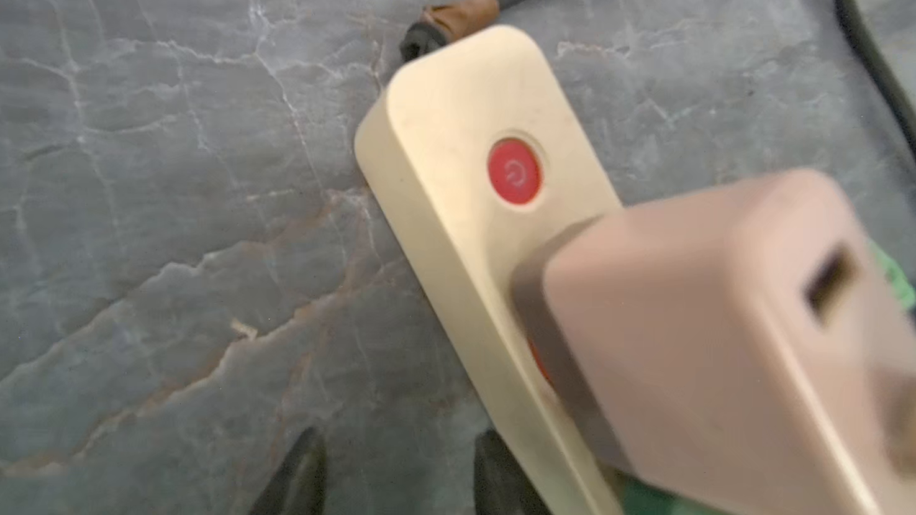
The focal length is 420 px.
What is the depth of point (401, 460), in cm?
10.5
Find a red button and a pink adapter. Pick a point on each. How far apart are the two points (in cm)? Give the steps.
Red button: at (515, 170), depth ≈ 9.4 cm
Pink adapter: at (714, 347), depth ≈ 5.0 cm
Offset across the image ≈ 2.6 cm
Depth offset = 9.4 − 5.0 = 4.4 cm
Total distance = √(offset across the image² + depth offset²) = √(2.6² + 4.4²) = 5.1 cm
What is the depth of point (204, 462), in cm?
9.1
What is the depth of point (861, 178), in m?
0.195
